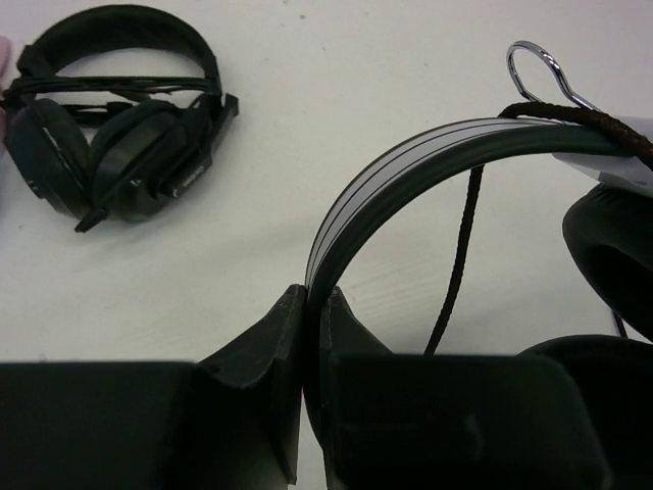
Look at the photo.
Camera stays still; the headphones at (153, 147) moves. Right or left to be horizontally centred? -> Right
what's the camera-frame offset from the curved headband at (109, 28) to the headphones at (153, 147) (left/right, up/down, forward/back)? Give it in meters. -> 0.076 meters to the right, 0.127 meters down, 0.081 meters back
Considering only width, is the headphones too wide to pass between fingers opened to 0.37 meters? -> Nope
